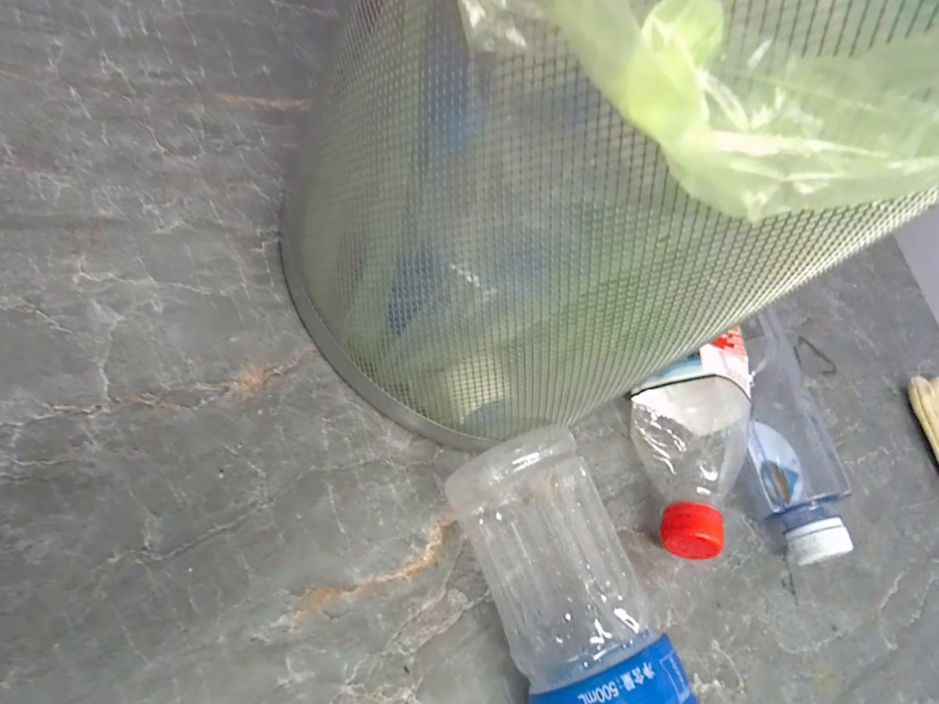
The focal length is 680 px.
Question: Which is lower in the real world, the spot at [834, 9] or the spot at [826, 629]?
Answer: spot at [826, 629]

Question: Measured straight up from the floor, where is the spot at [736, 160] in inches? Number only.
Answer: 8.5

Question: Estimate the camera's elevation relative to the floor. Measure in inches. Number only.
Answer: 11.3

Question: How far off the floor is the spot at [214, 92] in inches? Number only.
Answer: 0.0

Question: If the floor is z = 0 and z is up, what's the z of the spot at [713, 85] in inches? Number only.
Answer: 8.8

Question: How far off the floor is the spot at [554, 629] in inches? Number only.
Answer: 1.6

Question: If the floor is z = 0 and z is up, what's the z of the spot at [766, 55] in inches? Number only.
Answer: 9.1

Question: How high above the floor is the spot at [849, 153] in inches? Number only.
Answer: 8.9

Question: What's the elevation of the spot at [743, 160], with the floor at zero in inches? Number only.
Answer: 8.5

